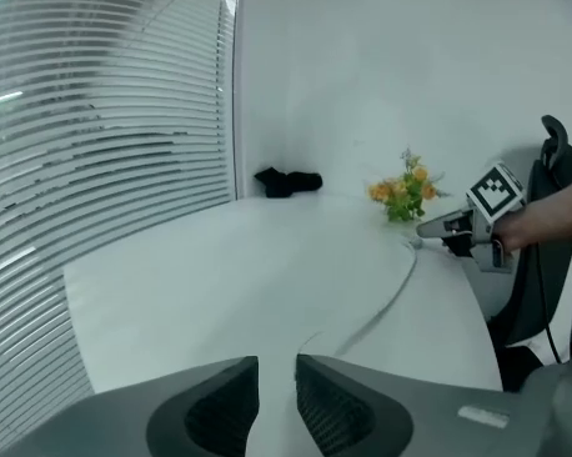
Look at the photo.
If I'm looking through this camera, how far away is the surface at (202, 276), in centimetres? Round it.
23cm.

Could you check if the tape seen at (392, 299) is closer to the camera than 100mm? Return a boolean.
False

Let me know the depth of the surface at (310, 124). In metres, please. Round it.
0.73m.

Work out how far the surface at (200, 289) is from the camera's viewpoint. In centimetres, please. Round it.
20cm.

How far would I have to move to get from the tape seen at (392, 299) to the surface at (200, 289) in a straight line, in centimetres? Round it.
23cm.

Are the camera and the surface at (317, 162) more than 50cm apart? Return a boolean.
True

